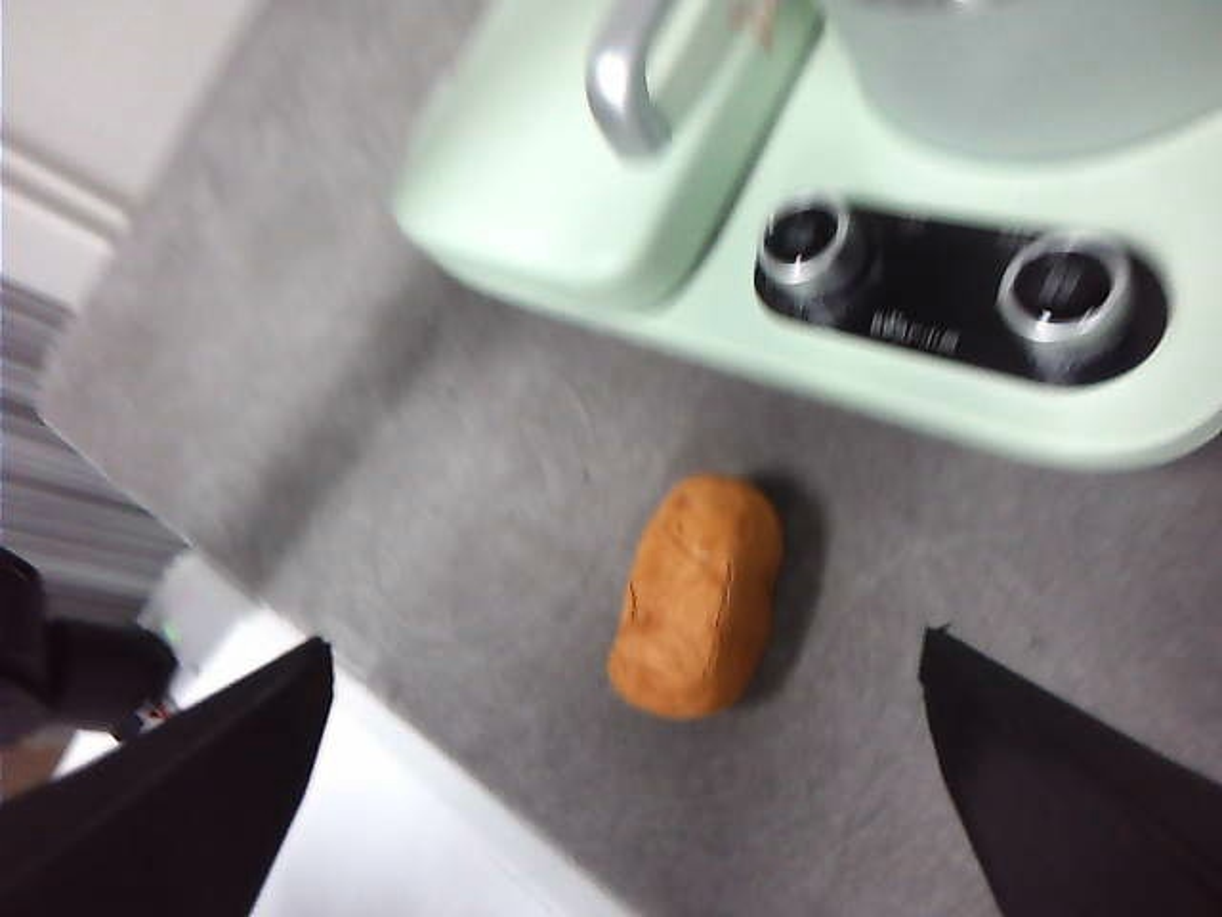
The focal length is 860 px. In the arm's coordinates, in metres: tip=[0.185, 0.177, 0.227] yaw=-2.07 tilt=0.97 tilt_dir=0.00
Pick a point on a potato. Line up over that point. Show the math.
Potato: pixel (690, 644)
Where the gripper would land: (988, 777)
Error right in the picture ≈ -0.080 m
Error up in the picture ≈ 0.042 m
Picture right, in the arm's axes = (cos(yaw), sin(yaw)) = (cos(-2.07), sin(-2.07)) = (-0.479, -0.878)
Picture up, in the arm's axes = (-sin(yaw), cos(yaw)) = (0.878, -0.479)
Move = error right · picture right + error up · picture up = -0.080 · (-0.479, -0.878) + 0.042 · (0.878, -0.479) = (0.075, 0.050) m
Goal = tip + move = (0.185, 0.177) + (0.075, 0.050) = (0.260, 0.227) m
Length of the move = √(0.075² + 0.050²) = 0.090 m
Lined up to begin with (within 0.02 m)? 0.090 ≥ 0.02, so no
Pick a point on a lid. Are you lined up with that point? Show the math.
Lid: pixel (545, 201)
Where the gripper would land: (988, 777)
Error right in the picture ≈ -0.114 m
Error up in the picture ≈ 0.219 m
Picture right, in the arm's axes = (cos(yaw), sin(yaw)) = (cos(-2.07), sin(-2.07)) = (-0.479, -0.878)
Picture up, in the arm's axes = (-sin(yaw), cos(yaw)) = (0.878, -0.479)
Move = error right · picture right + error up · picture up = -0.114 · (-0.479, -0.878) + 0.219 · (0.878, -0.479) = (0.247, -0.005) m
Goal = tip + move = (0.185, 0.177) + (0.247, -0.005) = (0.432, 0.172) m
Length of the move = √(0.247² + (-0.005)²) = 0.247 m
Lined up (within 0.02 m)? 0.247 ≥ 0.02, so no
